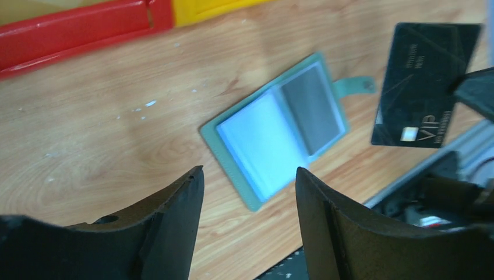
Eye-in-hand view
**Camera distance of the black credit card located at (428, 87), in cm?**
Approximately 17 centimeters.

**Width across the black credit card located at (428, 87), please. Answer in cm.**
Maybe 5 centimeters.

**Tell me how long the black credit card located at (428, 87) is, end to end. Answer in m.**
Roughly 0.08 meters at its longest.

